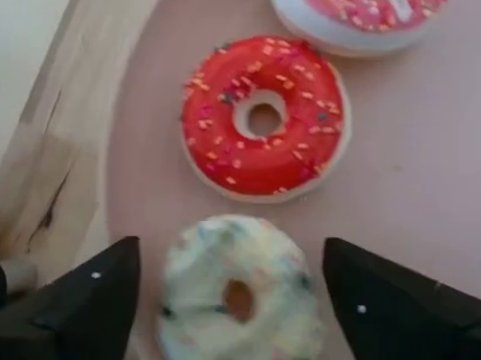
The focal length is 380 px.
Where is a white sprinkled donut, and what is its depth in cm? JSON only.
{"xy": [238, 305], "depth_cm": 9.9}
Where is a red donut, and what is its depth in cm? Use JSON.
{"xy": [266, 116], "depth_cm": 10.8}
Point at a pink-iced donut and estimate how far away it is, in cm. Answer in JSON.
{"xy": [363, 6], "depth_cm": 9.9}
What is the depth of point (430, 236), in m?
0.11
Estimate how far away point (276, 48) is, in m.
0.10
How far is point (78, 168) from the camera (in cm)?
13.4
